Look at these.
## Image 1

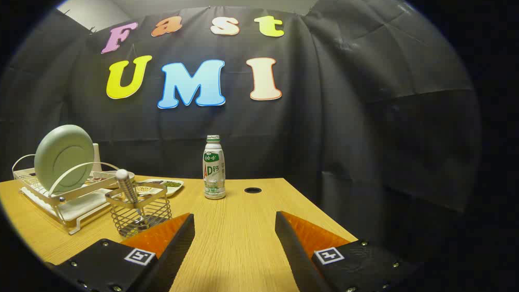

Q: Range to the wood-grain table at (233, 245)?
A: 210 mm.
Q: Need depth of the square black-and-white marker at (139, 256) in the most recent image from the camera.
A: 52 mm.
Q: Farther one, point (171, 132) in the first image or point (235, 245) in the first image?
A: Point (171, 132) in the first image.
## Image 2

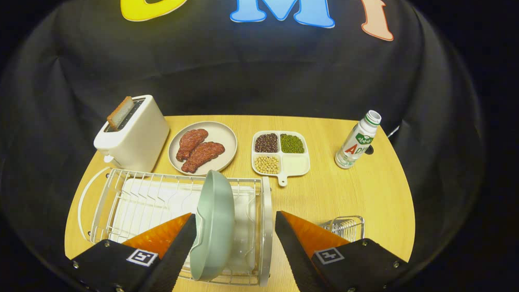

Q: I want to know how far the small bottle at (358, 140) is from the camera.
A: 354 mm.
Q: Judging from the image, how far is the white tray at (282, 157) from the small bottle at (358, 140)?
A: 202 mm.
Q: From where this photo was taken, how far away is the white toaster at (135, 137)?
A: 326 mm.
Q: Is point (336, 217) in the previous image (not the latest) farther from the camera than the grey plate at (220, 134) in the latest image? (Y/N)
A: Y.
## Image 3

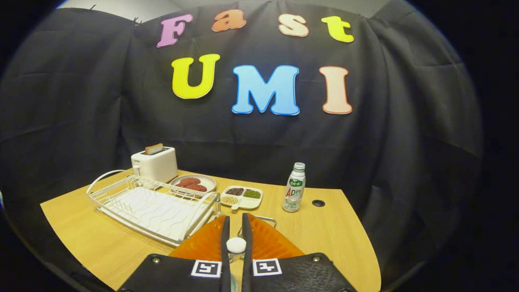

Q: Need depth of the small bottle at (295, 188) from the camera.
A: 525 mm.
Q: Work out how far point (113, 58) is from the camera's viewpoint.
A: 650 mm.
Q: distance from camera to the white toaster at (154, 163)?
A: 586 mm.
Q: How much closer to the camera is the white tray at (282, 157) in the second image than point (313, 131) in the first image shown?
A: 363 mm.
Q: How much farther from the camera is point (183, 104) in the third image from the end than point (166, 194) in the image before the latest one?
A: 389 mm.
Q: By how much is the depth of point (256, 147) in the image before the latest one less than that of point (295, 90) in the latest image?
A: 332 mm.
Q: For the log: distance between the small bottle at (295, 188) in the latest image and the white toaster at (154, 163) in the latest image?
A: 544 mm.
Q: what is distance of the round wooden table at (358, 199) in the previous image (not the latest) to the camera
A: 373 mm.
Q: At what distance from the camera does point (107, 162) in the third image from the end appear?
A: 637 mm.
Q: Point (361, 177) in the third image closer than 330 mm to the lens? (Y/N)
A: N.
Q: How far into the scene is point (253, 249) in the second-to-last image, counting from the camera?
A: 284 mm.
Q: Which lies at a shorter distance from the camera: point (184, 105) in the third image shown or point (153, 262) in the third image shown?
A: Point (153, 262) in the third image shown.
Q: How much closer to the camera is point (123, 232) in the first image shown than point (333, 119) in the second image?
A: 426 mm.
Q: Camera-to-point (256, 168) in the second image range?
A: 421 mm.
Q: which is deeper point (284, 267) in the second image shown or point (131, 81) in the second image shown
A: Point (131, 81) in the second image shown.
